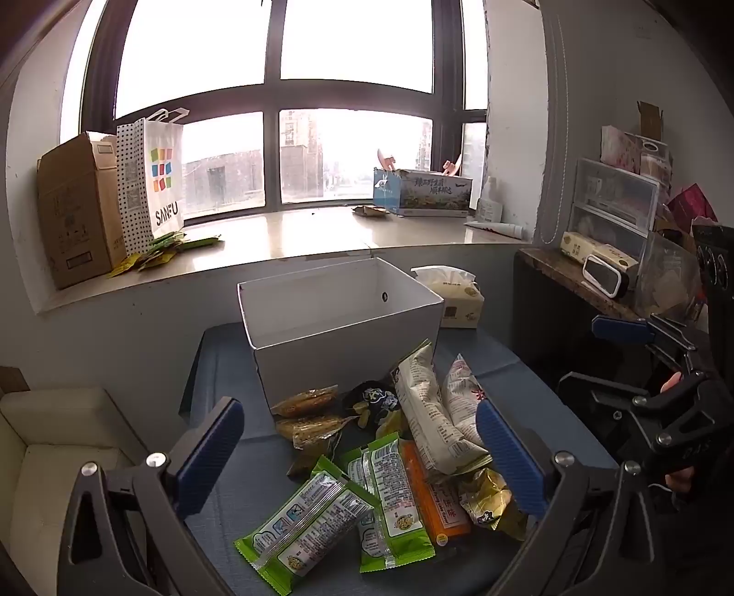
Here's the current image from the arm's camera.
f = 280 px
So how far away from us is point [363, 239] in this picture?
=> 65.3 centimeters.
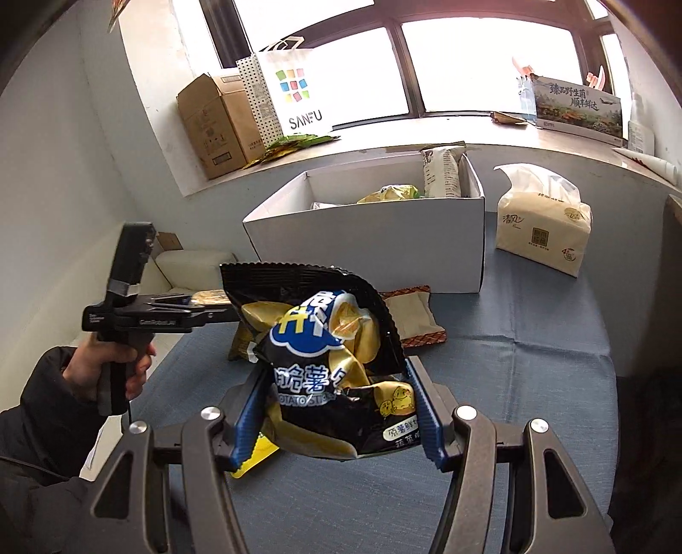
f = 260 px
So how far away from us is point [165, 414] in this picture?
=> 26.3 centimeters.
